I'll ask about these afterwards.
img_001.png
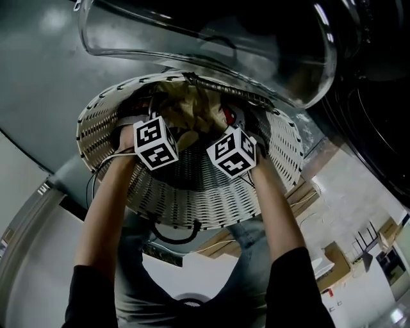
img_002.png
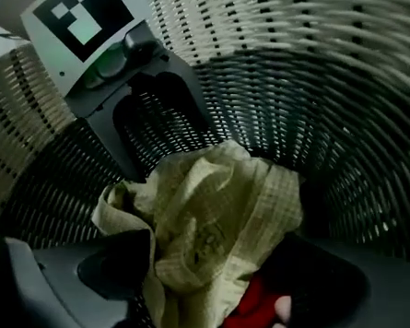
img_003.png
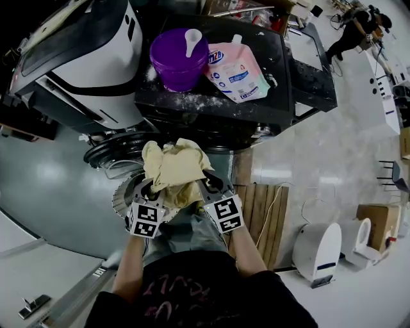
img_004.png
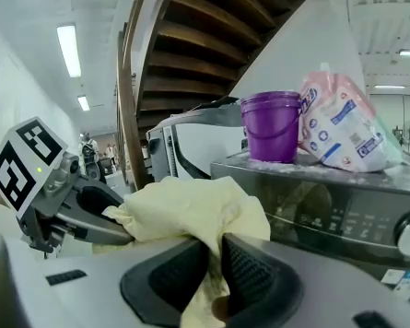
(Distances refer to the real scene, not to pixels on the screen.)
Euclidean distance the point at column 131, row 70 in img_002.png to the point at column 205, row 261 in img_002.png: 0.212m.
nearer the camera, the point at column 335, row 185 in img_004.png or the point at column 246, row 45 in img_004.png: The point at column 335, row 185 in img_004.png.
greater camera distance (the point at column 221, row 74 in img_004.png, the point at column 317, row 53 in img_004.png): The point at column 221, row 74 in img_004.png.
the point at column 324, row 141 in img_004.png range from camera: 0.219m.
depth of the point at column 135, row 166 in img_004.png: 1.508m.
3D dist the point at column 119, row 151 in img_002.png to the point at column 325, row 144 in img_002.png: 0.192m.
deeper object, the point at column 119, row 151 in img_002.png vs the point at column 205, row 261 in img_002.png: The point at column 205, row 261 in img_002.png.
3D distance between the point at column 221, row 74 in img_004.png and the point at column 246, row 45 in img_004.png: 0.461m.
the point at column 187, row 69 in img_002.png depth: 0.141m.
